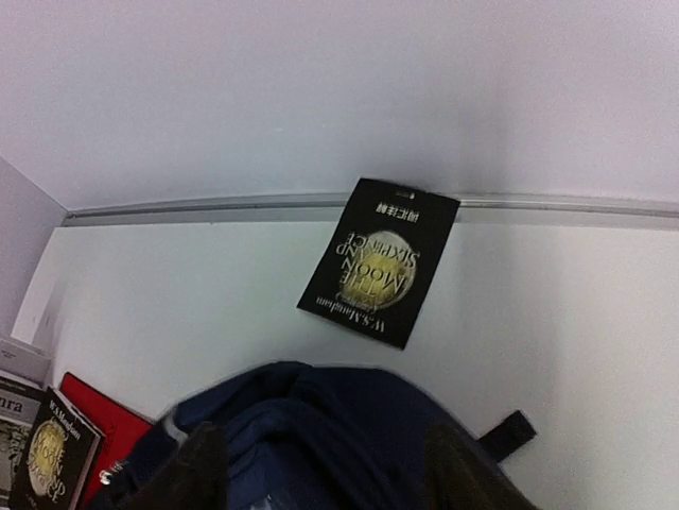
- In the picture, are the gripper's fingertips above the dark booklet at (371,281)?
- No.
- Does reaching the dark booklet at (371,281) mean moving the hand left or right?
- Right.
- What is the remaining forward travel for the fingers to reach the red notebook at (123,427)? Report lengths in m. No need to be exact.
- 0.15 m.
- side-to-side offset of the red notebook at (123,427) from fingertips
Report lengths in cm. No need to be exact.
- Left by 24 cm.
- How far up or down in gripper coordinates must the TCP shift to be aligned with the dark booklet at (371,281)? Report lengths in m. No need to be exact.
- Down by 0.08 m.
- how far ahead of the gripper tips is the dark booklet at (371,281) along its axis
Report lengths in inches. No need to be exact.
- 9 in.
